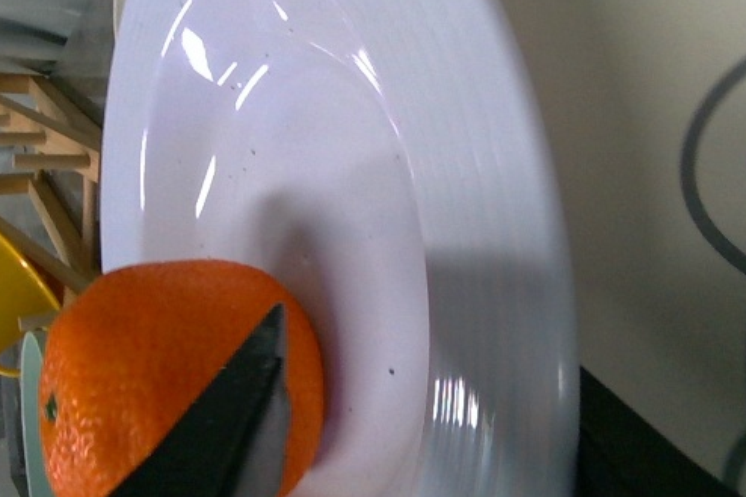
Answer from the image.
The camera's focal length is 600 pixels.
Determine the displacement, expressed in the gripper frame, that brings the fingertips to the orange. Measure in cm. left 5.0, then down 3.4, then forward 3.1
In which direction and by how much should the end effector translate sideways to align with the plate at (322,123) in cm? left 1.0
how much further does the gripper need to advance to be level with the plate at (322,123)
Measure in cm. 7.8
